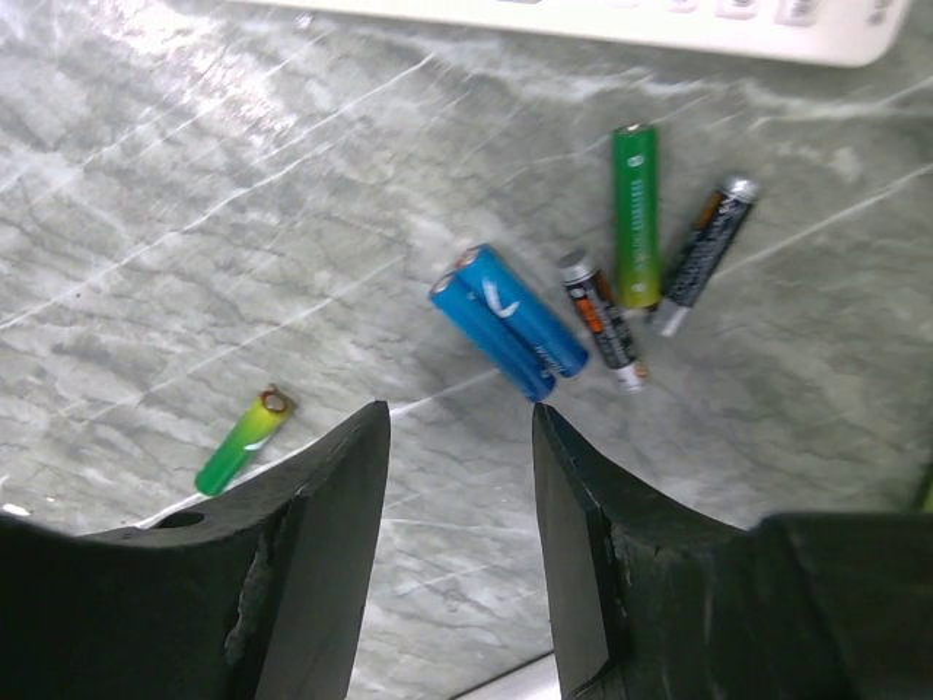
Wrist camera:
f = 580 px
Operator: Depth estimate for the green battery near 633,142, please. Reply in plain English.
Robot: The camera is 125mm from the green battery near 633,142.
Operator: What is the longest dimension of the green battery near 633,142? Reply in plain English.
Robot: Maybe 43mm.
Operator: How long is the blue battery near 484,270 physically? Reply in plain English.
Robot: Roughly 43mm at its longest.
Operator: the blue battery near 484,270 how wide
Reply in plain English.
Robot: 10mm or so.
